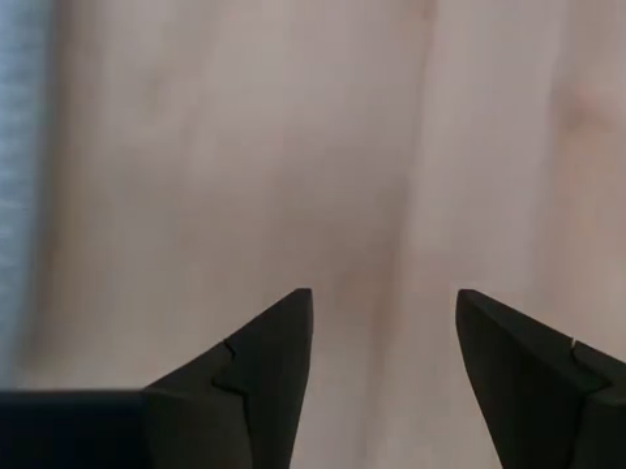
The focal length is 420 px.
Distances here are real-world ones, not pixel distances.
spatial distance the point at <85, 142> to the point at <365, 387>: 11.1cm.
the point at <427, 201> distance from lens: 13.4cm.
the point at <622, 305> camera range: 14.6cm.
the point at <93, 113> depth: 12.2cm.
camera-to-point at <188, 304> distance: 12.8cm.
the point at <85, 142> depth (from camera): 12.2cm.
